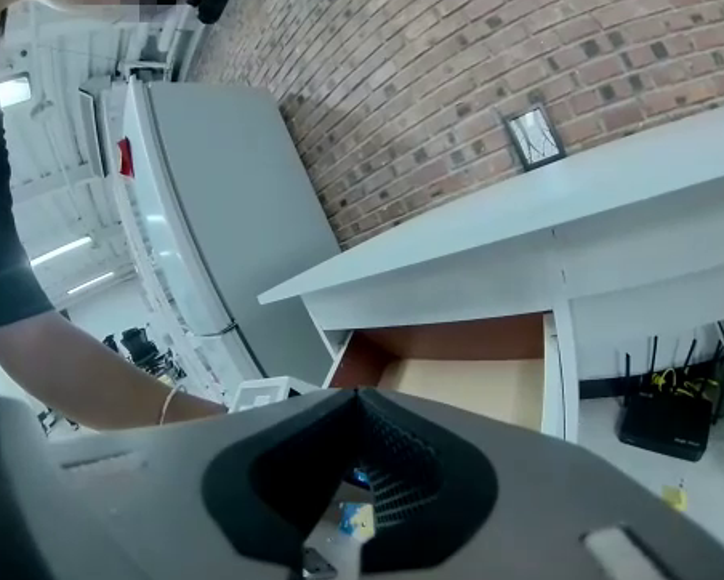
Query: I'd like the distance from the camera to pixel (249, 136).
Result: 28.1 in
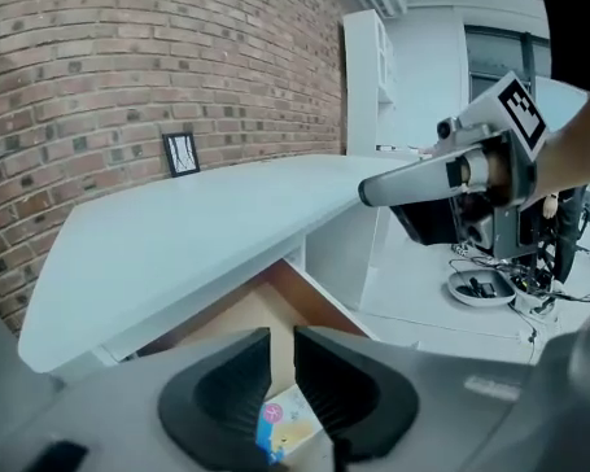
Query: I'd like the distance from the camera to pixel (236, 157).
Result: 31.8 in
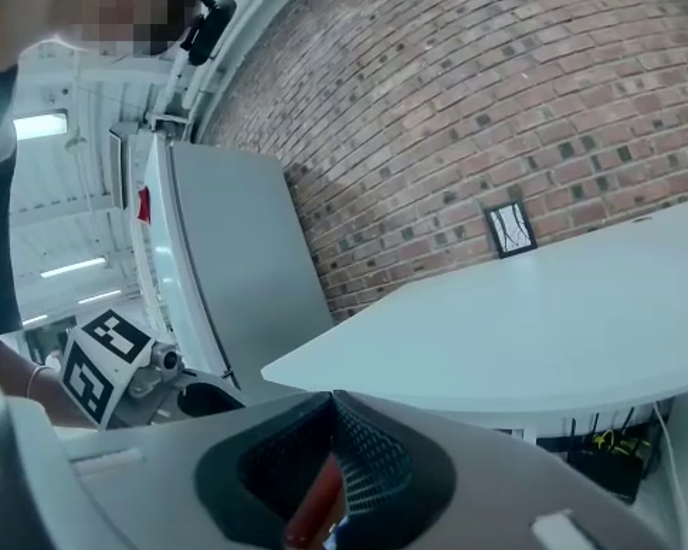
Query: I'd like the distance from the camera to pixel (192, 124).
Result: 55.8 in
